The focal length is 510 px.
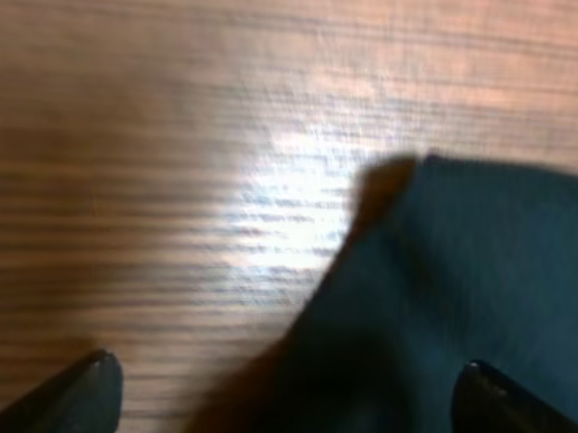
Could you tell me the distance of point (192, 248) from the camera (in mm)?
111

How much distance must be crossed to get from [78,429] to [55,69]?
0.069 metres

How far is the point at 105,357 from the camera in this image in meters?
0.090

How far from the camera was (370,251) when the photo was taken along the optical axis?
0.117 meters

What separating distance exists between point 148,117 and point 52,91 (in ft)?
0.065

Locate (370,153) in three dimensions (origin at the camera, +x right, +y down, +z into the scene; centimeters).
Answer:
(1.9, -1.5, 11.8)

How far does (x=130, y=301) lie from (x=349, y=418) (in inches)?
2.23

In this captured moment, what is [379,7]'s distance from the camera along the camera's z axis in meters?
0.116

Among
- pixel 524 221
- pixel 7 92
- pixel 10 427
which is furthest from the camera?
pixel 524 221

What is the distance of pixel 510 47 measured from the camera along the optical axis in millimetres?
123

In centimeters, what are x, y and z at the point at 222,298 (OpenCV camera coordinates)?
(-1.5, 1.8, 11.3)

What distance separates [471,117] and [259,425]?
0.289 feet

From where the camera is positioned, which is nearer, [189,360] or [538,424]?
[538,424]

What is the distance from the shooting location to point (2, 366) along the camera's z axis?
104 mm

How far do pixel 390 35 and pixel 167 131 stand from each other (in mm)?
56

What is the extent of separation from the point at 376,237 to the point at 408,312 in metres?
0.019

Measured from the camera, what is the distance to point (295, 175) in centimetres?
11.4

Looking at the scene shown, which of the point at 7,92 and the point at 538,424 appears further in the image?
the point at 7,92

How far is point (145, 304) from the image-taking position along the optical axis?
0.109 metres

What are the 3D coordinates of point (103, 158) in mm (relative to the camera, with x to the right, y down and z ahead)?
(-39, -12, 106)

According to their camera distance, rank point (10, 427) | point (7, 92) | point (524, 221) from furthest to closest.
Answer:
point (524, 221), point (7, 92), point (10, 427)

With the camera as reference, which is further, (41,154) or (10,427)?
(41,154)

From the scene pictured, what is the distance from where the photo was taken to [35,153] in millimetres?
103
